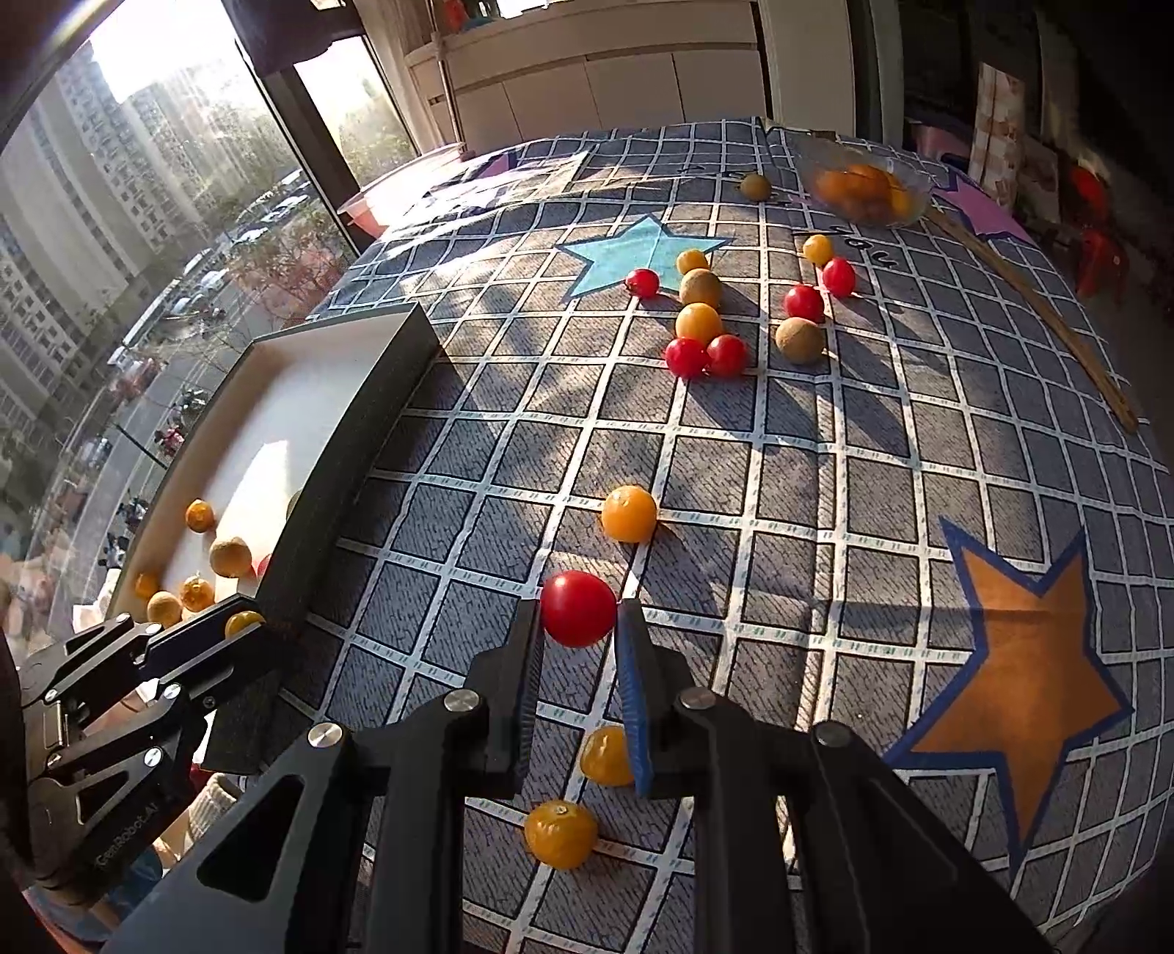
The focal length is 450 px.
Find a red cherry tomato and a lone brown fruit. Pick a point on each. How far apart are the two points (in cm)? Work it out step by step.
Red cherry tomato: at (577, 607), depth: about 11.6 cm
Lone brown fruit: at (753, 186), depth: about 28.9 cm
Gap across the image: about 32.7 cm
Depth gap = 28.9 - 11.6 = 17.3 cm
Distance = sqrt(gap across the image^2 + depth gap^2) = sqrt(32.7^2 + 17.3^2) = 37.0 cm
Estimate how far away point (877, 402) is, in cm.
18.1
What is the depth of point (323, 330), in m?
0.29
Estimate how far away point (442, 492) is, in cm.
21.0
